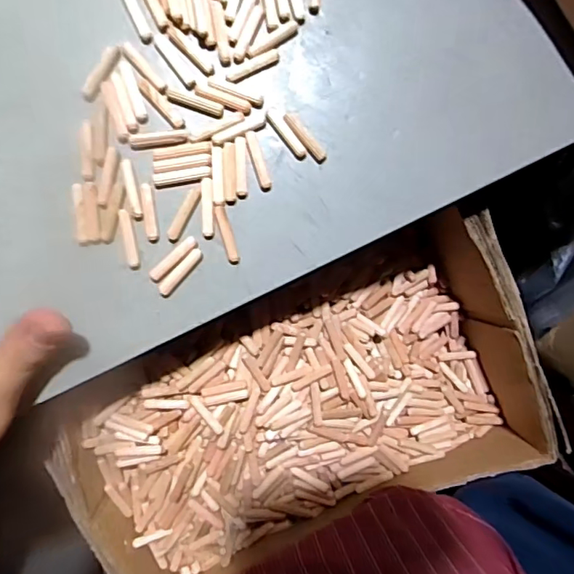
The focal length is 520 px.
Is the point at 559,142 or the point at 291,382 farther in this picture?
the point at 291,382

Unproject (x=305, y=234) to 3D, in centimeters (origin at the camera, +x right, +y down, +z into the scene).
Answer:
(1.0, -2.8, 27.3)

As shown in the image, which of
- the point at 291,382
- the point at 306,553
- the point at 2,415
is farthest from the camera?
the point at 291,382

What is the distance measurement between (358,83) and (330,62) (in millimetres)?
18

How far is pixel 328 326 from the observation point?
34.8cm

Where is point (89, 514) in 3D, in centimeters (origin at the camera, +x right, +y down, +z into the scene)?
(-12.7, 14.6, 33.3)

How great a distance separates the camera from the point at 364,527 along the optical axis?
27.0 centimetres

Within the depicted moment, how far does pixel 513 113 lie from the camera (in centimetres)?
28.6

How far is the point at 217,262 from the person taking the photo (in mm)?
272

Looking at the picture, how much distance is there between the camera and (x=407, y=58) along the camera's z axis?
10.84 inches

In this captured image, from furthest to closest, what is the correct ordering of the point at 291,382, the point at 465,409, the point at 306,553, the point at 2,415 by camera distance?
the point at 465,409 → the point at 291,382 → the point at 306,553 → the point at 2,415

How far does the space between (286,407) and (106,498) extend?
0.139 metres

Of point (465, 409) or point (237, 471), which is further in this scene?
point (465, 409)

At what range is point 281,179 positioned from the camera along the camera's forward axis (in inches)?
10.75

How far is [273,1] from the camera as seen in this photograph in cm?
26.6

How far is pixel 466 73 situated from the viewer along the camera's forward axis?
281 millimetres

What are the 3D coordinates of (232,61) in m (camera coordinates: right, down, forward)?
(-0.028, -0.117, 0.268)

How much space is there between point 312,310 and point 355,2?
186 millimetres

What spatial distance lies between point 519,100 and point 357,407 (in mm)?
211

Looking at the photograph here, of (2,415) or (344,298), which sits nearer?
(2,415)

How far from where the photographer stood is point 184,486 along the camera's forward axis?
1.123ft

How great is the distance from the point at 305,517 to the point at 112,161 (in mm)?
264

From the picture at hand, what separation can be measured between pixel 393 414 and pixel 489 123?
20.1 cm
